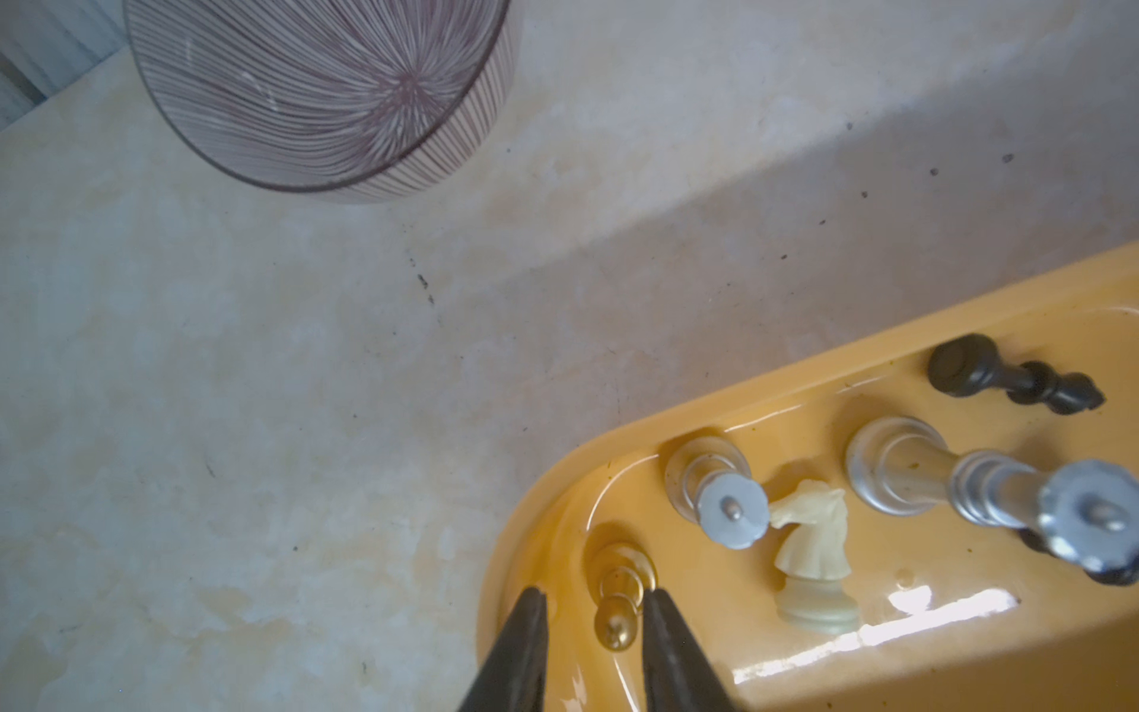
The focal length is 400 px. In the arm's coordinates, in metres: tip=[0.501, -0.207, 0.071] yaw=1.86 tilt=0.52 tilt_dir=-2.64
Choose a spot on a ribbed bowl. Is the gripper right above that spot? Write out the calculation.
Ribbed bowl: pixel (341, 99)
Where the gripper would land: (597, 525)
Offset right in the image ≈ -0.092 m
Offset up in the image ≈ 0.146 m
Image right, in the arm's axes = (cos(yaw), sin(yaw)) = (cos(1.86), sin(1.86)) = (-0.285, 0.958)
Image up, in the arm's axes = (-sin(yaw), cos(yaw)) = (-0.958, -0.285)
Move = offset right × image right + offset up × image up = -0.092 × (-0.285, 0.958) + 0.146 × (-0.958, -0.285) = (-0.114, -0.130) m
Goal = tip + move = (0.501, -0.207) + (-0.114, -0.130) = (0.387, -0.337) m
Length of the move = √((-0.114)² + (-0.130)²) = 0.173 m
Lined up (within 0.02 m)? 0.173 ≥ 0.02, so no
